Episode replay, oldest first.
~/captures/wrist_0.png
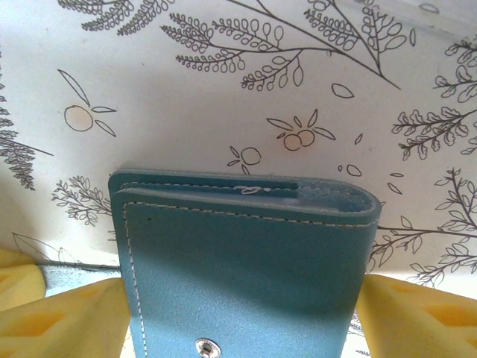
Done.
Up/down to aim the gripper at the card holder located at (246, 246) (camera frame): up
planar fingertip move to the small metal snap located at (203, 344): left by 0.013 m / down by 0.016 m
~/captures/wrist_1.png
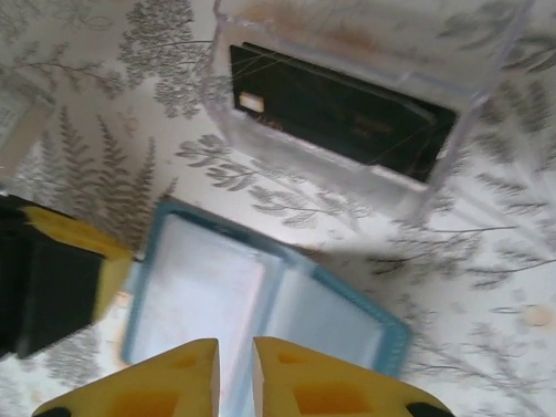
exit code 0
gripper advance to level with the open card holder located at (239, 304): 0.107 m
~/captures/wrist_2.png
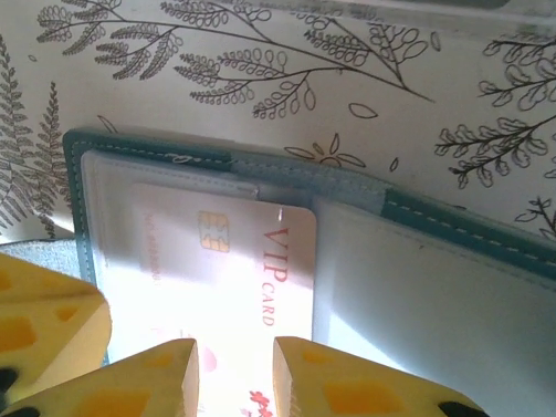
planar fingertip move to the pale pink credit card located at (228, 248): left by 0.002 m / up by 0.008 m
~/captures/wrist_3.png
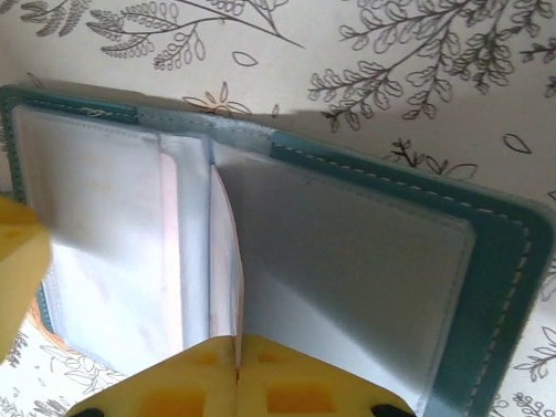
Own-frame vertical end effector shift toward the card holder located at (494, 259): up
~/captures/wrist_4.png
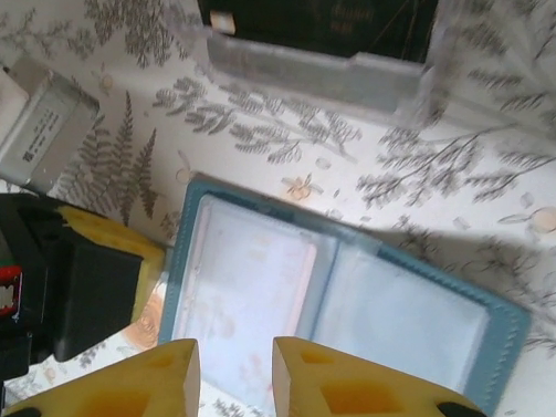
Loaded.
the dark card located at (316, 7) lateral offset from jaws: right by 0.030 m
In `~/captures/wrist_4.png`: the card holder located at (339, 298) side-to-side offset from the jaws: right by 0.048 m
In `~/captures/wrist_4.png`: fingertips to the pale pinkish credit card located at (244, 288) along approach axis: 0.100 m
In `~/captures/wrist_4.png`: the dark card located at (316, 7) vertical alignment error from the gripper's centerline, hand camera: up by 0.067 m
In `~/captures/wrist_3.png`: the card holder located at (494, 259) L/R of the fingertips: right
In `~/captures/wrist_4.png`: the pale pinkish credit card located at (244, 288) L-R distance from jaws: right by 0.006 m
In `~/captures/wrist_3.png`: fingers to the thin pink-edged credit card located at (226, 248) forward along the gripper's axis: 0.034 m
